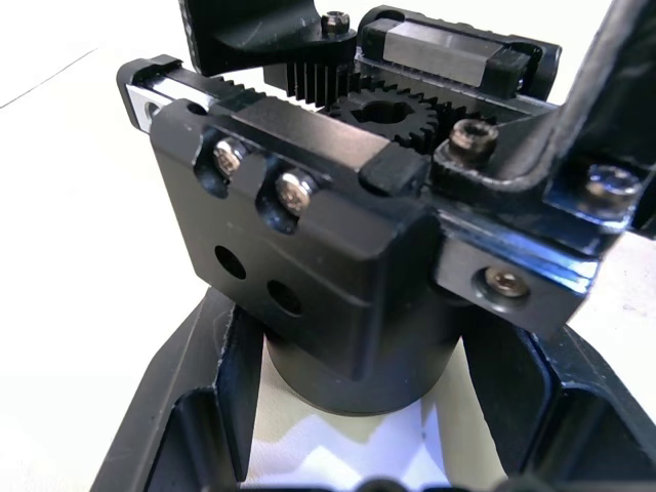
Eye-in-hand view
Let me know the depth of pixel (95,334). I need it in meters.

~0.100m

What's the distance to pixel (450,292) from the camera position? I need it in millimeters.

~57mm

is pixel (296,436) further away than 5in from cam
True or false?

false

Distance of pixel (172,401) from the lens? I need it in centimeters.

~5.6cm

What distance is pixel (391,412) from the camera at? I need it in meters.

~0.088m

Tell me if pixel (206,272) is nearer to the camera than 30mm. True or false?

false

